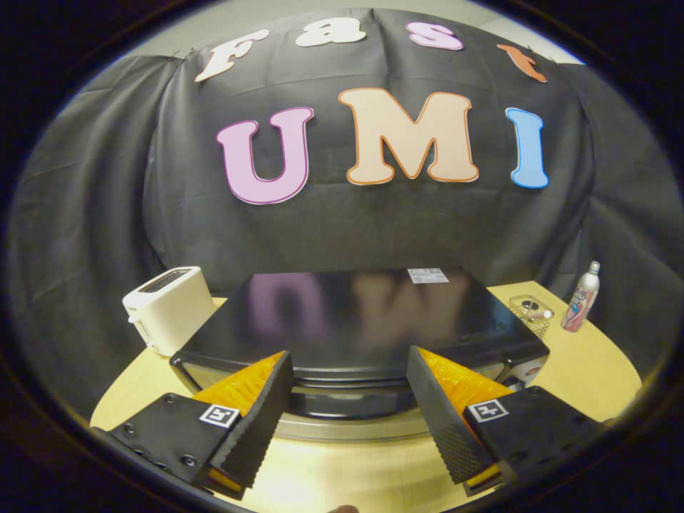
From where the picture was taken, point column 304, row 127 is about 492 millimeters away.
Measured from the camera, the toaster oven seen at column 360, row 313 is 214 millimeters away.
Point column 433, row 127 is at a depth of 462 millimeters.
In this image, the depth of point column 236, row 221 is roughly 608 millimeters.
